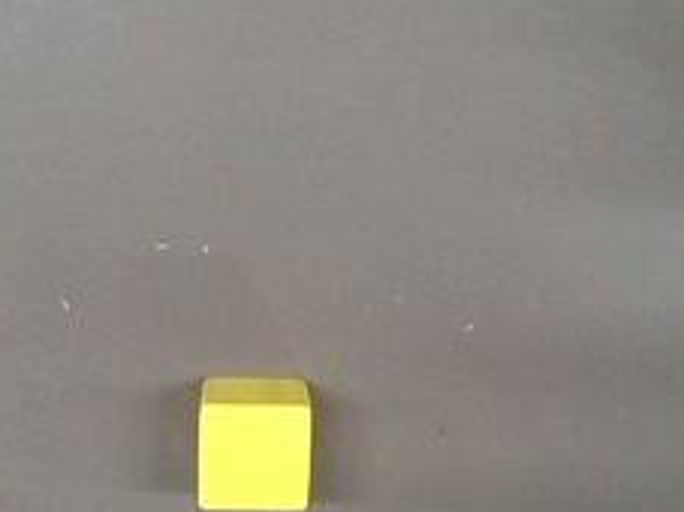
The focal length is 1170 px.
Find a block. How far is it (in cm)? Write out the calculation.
Pixel: (257, 444)
Edge pixels: (197, 445), (311, 445)
Span in the image = 311 - 197 = 114 px
Real span ≈ 5.1 cm
Depth = focal length · real span / span in the image = 1170 · 5.1 / 114 = 52.3 cm
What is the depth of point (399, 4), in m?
0.535
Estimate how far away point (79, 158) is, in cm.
54.7
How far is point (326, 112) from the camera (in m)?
0.544
